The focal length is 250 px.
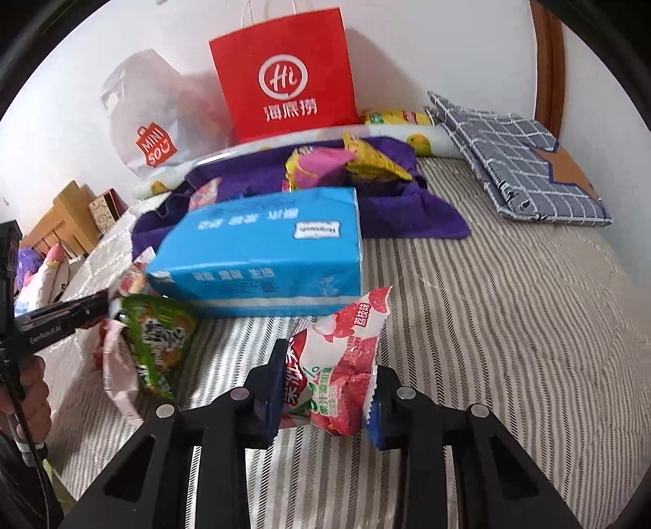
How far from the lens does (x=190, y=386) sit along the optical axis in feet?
0.48

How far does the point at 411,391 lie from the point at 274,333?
0.370 ft

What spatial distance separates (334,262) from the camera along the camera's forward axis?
132 mm

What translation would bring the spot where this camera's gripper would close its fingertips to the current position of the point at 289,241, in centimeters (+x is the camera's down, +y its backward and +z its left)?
(-6.0, -1.3, 2.0)

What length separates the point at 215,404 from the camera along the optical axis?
0.07 metres

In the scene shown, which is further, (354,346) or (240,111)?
(240,111)

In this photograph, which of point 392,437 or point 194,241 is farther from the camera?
point 194,241

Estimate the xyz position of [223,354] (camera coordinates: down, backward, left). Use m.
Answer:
(0.051, -0.163, 0.069)

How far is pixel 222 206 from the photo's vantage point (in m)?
0.19

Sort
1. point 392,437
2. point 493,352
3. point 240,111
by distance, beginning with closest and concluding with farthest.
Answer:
point 392,437, point 493,352, point 240,111

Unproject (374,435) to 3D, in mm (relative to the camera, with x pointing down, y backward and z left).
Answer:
(50, -70, -17)

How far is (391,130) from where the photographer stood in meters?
0.33

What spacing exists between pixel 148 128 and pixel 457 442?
1.929 feet

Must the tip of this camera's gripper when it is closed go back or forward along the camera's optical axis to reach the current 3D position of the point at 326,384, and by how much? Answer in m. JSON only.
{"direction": "back", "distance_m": 0.042}

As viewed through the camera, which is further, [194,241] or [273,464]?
[194,241]

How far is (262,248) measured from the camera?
14.3 centimetres

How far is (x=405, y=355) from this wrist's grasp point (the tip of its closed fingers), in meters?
0.05

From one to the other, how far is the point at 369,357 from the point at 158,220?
33.2cm

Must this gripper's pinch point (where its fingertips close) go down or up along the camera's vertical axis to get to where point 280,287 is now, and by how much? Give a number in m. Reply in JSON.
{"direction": "up", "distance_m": 0.033}

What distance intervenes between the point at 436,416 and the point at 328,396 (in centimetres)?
4.0

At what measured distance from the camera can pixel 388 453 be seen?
108mm

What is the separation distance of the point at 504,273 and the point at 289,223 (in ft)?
0.59

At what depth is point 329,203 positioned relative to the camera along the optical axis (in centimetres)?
16.4

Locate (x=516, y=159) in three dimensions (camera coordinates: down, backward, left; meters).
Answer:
(-0.181, -0.252, -0.287)

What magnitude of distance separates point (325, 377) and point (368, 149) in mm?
217

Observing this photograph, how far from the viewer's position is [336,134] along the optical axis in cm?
34.3

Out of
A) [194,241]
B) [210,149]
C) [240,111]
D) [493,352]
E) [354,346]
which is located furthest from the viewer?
[210,149]
